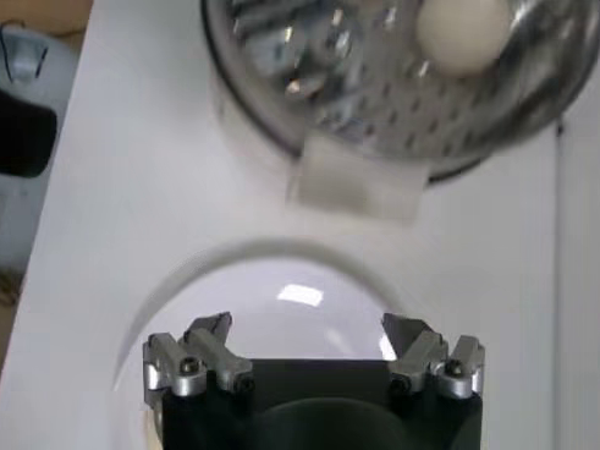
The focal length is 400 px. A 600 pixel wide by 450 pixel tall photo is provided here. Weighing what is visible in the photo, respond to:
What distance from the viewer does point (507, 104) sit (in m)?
0.340

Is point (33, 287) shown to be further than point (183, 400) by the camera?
Yes

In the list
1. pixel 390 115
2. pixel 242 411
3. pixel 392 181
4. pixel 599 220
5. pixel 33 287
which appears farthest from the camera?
pixel 599 220

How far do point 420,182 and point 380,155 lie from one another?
3.2cm

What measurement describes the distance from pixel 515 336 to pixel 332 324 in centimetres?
22.2

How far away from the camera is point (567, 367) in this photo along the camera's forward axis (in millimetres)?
468

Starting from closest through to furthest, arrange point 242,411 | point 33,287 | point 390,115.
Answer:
point 242,411, point 390,115, point 33,287

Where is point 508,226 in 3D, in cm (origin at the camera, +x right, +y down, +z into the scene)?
(25.4, 0.2, 49.2)

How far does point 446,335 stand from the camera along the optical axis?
45.6 cm

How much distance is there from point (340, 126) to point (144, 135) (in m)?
0.232

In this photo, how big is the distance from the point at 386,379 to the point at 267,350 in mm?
278

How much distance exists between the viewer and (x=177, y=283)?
41.5 cm

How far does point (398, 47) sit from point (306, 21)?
0.265ft

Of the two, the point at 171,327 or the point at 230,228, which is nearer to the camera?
the point at 171,327

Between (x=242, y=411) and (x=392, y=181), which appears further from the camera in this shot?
(x=392, y=181)

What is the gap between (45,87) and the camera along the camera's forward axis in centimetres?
91.9

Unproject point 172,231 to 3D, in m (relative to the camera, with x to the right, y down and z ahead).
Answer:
(-0.136, 0.007, 0.423)

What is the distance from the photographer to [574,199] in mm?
494

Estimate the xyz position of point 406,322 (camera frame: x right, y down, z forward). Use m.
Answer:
(0.054, 0.050, 0.206)

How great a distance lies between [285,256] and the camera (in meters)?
0.439

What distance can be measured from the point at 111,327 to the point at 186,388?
0.302m

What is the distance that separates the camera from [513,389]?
0.461 meters

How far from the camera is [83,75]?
43.2cm
